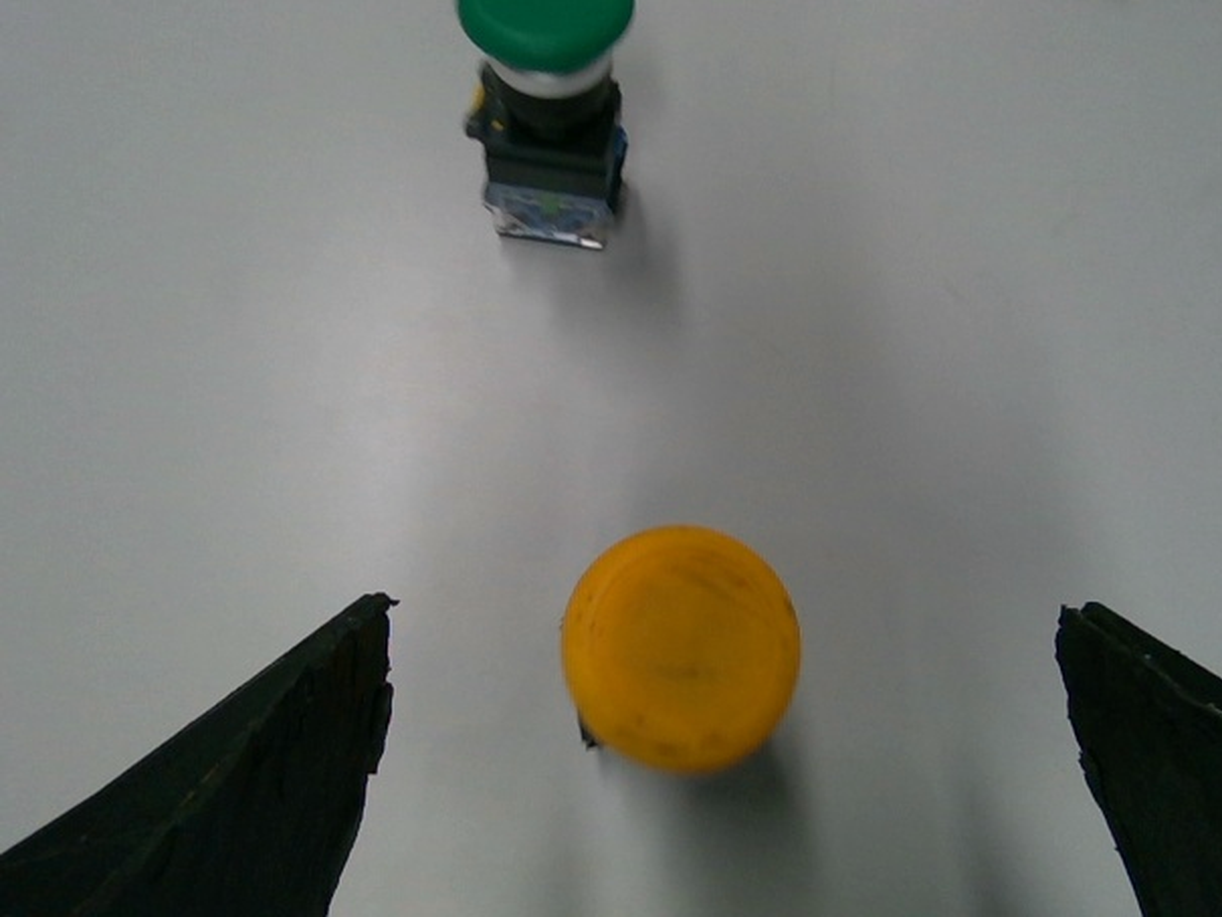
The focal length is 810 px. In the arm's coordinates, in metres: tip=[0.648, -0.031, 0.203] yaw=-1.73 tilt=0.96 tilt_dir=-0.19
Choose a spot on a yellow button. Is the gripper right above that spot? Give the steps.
Yellow button: at (681, 647)
Where the gripper would land: (692, 653)
Gap right in the image ≈ -0.001 m
Gap up in the image ≈ 0.001 m
Image right, in the arm's axes = (cos(yaw), sin(yaw)) = (cos(-1.73), sin(-1.73)) = (-0.159, -0.987)
Image up, in the arm's axes = (-sin(yaw), cos(yaw)) = (0.987, -0.159)
Move = gap right × image right + gap up × image up = -0.001 × (-0.159, -0.987) + 0.001 × (0.987, -0.159) = (0.001, 0.001) m
Target = tip + move = (0.648, -0.031) + (0.001, 0.001) = (0.649, -0.030) m
Length of the move = √(0.001² + 0.001²) = 0.001 m
Lined up (within 0.02 m)? 0.001 < 0.02, so yes
